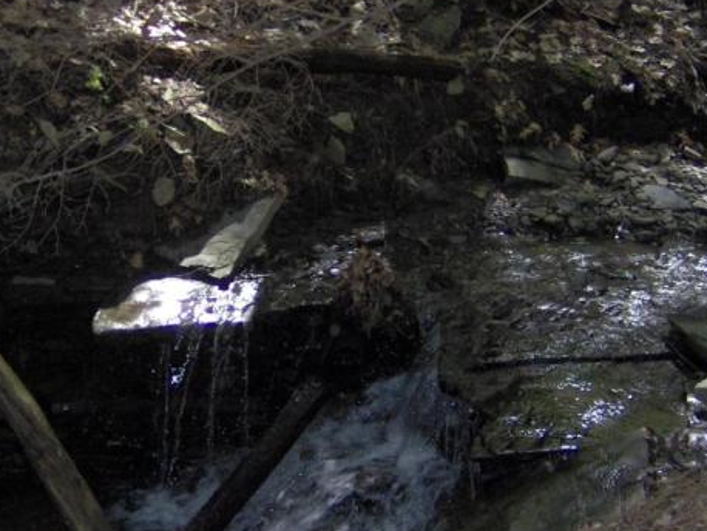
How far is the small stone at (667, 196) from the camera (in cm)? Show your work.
Edges: (637, 193), (690, 202)
True span ≈ 31.2 cm
Span in pixels = sqrt((690 - 637)^2 + (202 - 193)^2) = 54 px
Focal length ≈ 1150 px
Depth = focal length * true span / span in pixels = 1150 * 31.2 / 54 = 664.4 cm
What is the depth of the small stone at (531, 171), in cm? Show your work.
Edges: (504, 163), (567, 175)
True span ≈ 37.7 cm
Span in pixels = sqrt((567 - 504)^2 + (175 - 163)^2) = 64 px
Depth = focal length * true span / span in pixels = 1150 * 37.7 / 64 = 677.4 cm
